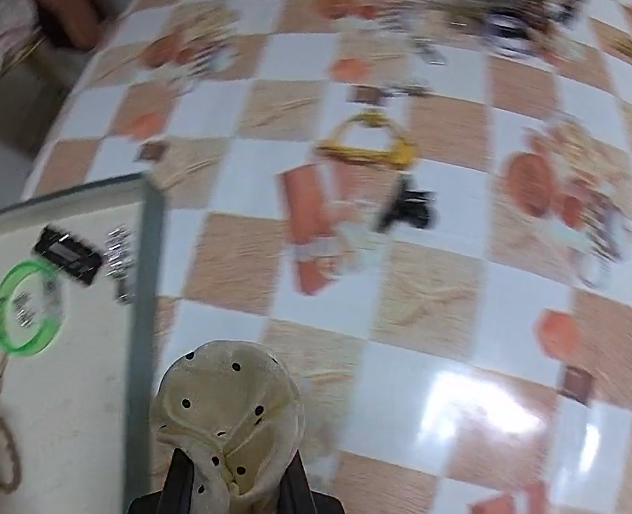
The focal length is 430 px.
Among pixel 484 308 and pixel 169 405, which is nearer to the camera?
pixel 169 405

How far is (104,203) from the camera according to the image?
298 mm

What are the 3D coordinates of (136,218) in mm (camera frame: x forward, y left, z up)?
(297, 131, 33)

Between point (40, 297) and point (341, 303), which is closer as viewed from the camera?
point (341, 303)

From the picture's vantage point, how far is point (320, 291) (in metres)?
0.261

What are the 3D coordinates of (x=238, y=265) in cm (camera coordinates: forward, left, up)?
(27.6, 5.1, -0.5)

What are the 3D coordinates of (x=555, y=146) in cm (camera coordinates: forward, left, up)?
(28.0, -18.2, 9.2)

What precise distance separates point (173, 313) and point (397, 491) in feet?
0.595

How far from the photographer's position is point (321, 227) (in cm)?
27.7

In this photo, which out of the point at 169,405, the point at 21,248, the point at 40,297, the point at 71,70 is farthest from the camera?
the point at 71,70

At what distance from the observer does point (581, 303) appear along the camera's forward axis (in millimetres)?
236

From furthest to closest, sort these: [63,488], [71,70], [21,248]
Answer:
[71,70], [21,248], [63,488]

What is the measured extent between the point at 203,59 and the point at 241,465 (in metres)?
0.360

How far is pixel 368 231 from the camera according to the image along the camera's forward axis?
0.272 metres

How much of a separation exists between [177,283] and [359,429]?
0.153 m

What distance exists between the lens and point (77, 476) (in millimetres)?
230

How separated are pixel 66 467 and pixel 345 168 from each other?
0.945ft

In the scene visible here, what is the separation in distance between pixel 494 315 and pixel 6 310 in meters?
0.364

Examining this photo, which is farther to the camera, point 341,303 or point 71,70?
point 71,70

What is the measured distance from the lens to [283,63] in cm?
34.1

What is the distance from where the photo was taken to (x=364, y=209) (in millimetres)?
278

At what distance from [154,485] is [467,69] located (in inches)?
15.39

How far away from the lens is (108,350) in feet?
0.856
